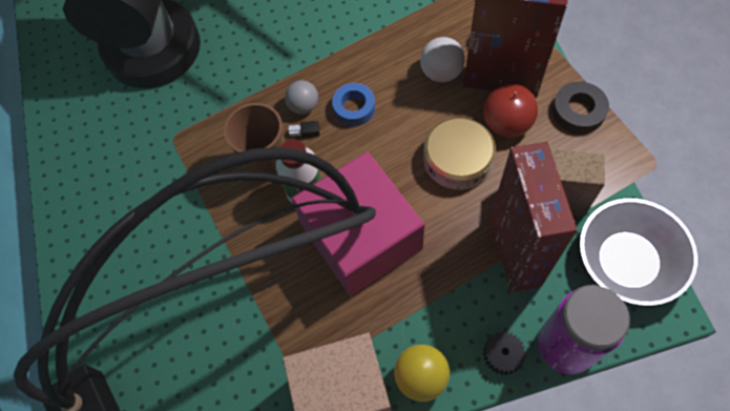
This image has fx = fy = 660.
Query: What is the distance between the camera and the box at (x=514, y=31)?
Result: 29.3 inches
Query: The bowl at (x=639, y=251) is less than 50 inches from camera, true? (Y/N)
Result: Y
Query: Tell which is farther away: pixel (x=563, y=29) or the can at (x=459, y=153).
Result: pixel (x=563, y=29)
Query: Distance of the box at (x=514, y=31) relative to the can at (x=459, y=153)?
Result: 6.0 inches
